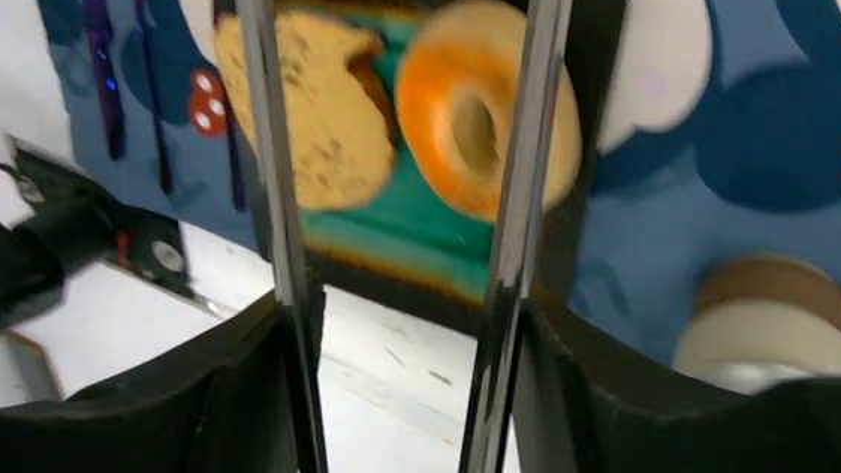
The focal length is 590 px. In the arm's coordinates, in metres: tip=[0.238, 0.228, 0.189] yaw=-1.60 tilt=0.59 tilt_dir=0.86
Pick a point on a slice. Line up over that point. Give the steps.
Slice: pixel (341, 123)
Going straight down, the gripper lands at: (569, 104)
Error right in the picture ~ -0.108 m
Error up in the picture ~ -0.020 m
Picture right, in the arm's axes = (cos(yaw), sin(yaw)) = (cos(-1.60), sin(-1.60)) = (-0.029, -1.000)
Picture up, in the arm's axes = (-sin(yaw), cos(yaw)) = (1.000, -0.029)
Move = error right * picture right + error up * picture up = -0.108 * (-0.029, -1.000) + (-0.020) * (1.000, -0.029) = (-0.017, 0.109) m
Goal = tip + move = (0.238, 0.228) + (-0.017, 0.109) = (0.221, 0.337) m
Length of the move = sqrt((-0.017)**2 + 0.109**2) = 0.110 m
Lined up before the move (within 0.02 m)? 0.110 >= 0.02, so no
